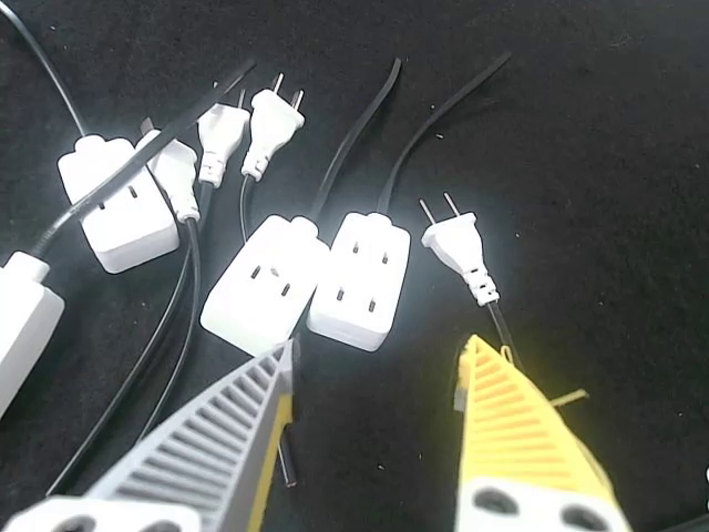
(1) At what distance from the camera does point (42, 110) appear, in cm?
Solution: 23.2 cm
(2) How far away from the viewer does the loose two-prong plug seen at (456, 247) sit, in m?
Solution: 0.213 m
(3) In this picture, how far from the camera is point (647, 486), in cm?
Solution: 18.6 cm
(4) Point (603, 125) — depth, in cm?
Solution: 28.2 cm
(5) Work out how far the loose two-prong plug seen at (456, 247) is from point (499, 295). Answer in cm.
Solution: 2.8 cm
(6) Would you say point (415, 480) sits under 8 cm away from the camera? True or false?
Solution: False
